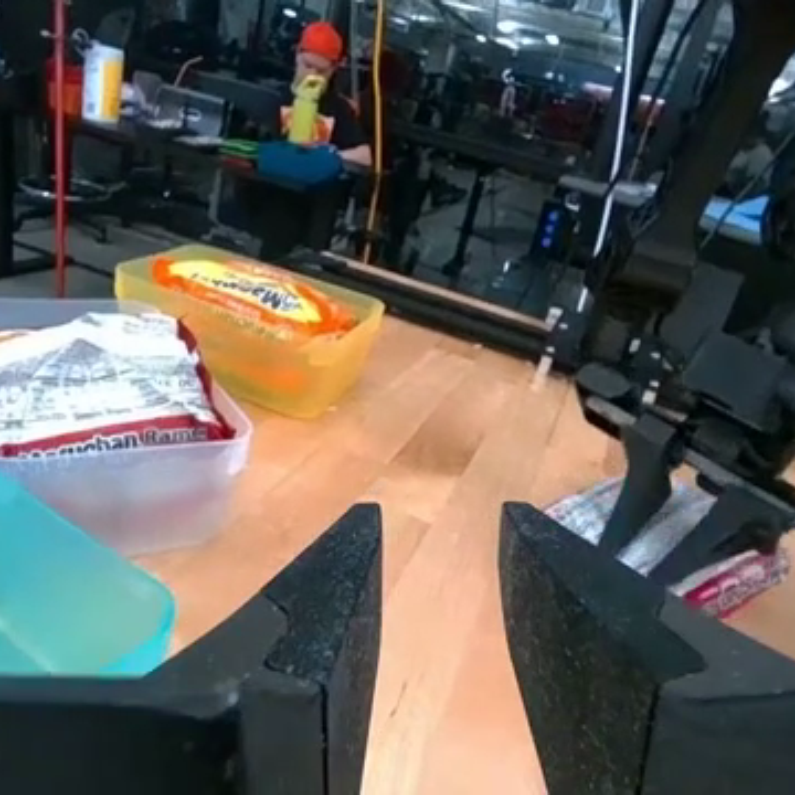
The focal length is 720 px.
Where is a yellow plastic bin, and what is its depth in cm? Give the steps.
Location: (292, 376)
Opposite edges: (116, 288), (360, 366)
Size in the image = √((360 − 116)² + (366 − 288)²) = 256 px
Actual size ≈ 18.8 cm
Depth = focal length × actual size / size in the image = 720 × 18.8 / 256 = 52.9 cm
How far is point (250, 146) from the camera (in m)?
2.097
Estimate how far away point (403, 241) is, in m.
3.570
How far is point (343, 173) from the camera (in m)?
2.281
